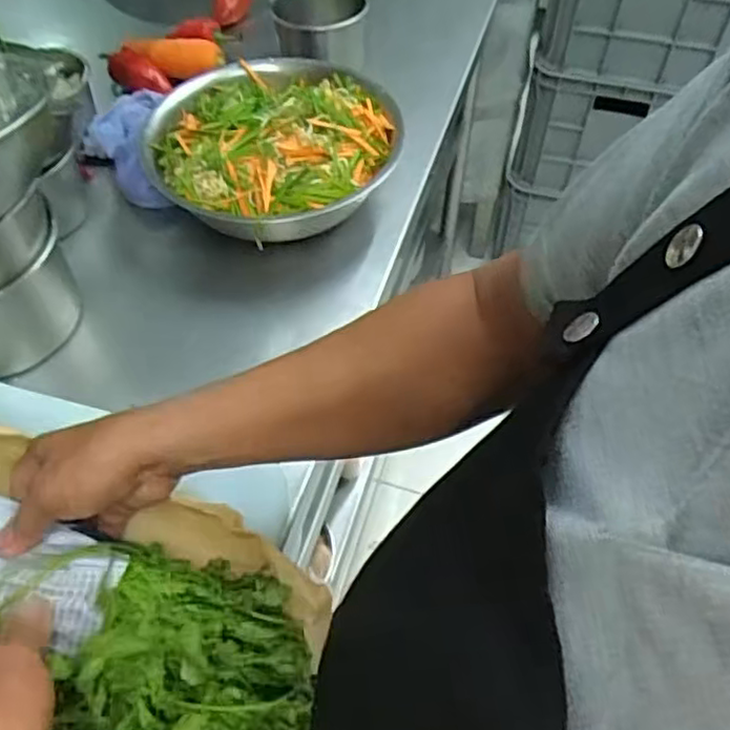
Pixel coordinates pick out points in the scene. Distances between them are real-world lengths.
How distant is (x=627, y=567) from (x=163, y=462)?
0.287 m

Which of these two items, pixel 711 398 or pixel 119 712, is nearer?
pixel 711 398

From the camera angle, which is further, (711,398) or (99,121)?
(99,121)

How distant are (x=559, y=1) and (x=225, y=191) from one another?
84.1cm

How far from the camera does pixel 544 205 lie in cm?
142.3

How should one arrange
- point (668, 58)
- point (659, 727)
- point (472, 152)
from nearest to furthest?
point (659, 727)
point (668, 58)
point (472, 152)

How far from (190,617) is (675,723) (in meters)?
0.309

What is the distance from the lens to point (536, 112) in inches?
52.61

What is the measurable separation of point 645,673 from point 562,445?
0.266 feet

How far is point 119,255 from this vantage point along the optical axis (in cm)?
69.6

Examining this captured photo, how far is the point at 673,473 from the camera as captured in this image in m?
0.188

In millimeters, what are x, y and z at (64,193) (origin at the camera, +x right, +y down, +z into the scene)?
(-300, -171, 680)

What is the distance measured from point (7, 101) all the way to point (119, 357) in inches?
10.67

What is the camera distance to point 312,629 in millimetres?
444

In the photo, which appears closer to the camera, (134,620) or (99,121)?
(134,620)

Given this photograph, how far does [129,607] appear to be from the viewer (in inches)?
15.77

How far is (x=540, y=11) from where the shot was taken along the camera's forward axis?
1.266m

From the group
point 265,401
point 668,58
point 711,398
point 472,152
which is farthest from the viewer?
point 472,152

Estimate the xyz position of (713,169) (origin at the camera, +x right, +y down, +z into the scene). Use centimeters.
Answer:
(11.2, -6.3, 22.3)

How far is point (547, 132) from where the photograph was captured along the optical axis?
1.352 metres

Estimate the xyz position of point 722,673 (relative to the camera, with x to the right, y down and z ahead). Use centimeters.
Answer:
(6.9, 5.9, 14.3)

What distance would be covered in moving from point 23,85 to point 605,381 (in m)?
0.425

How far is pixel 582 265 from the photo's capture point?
30.5 cm
